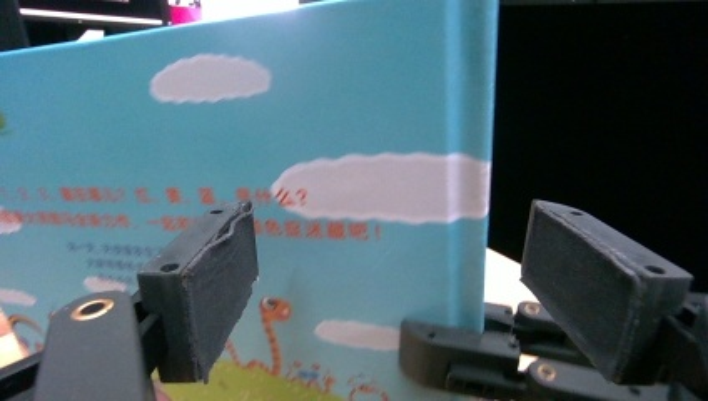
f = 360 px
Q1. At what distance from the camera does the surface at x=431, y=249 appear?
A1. 5 inches.

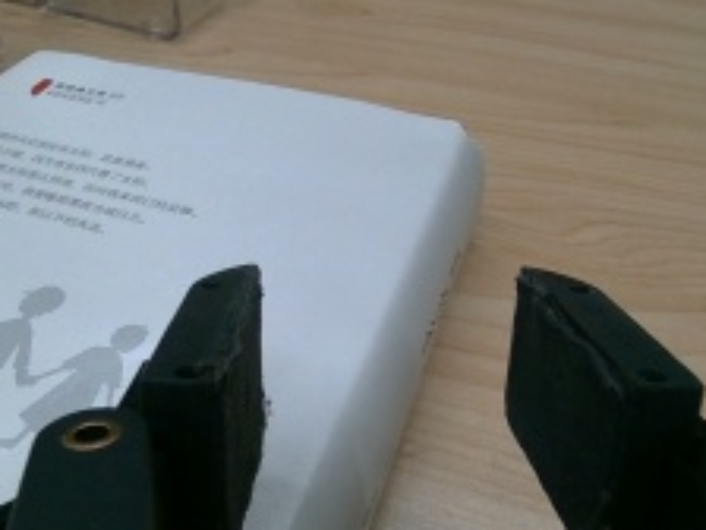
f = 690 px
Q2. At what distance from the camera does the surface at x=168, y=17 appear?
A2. 13 inches.

